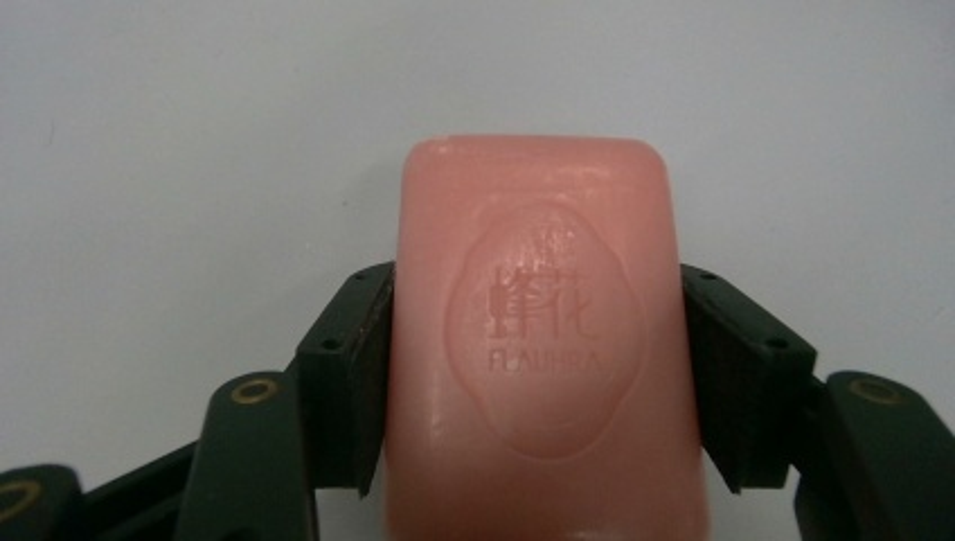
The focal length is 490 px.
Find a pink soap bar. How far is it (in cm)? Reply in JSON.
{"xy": [541, 436], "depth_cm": 6.9}
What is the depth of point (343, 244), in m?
0.12
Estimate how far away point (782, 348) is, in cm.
6.6
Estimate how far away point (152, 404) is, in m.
0.11
